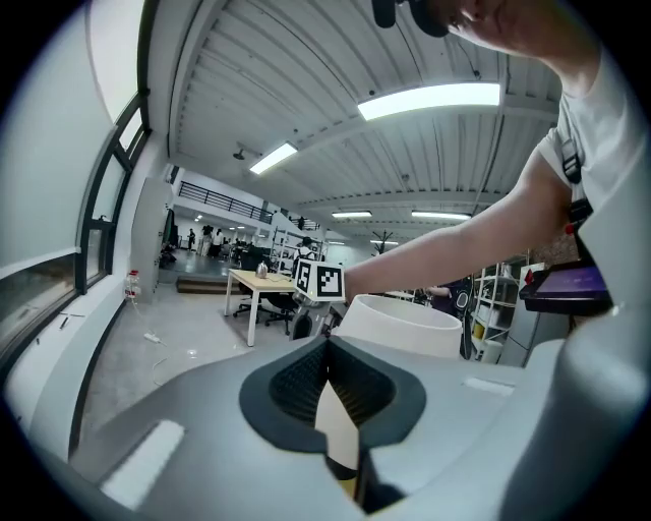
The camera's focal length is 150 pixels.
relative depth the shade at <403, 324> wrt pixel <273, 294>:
-2.13 m
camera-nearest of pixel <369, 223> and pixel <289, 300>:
pixel <289, 300>
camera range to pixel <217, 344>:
1.40 m
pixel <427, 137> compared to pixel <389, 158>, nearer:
pixel <427, 137>
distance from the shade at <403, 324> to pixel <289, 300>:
2.21 m
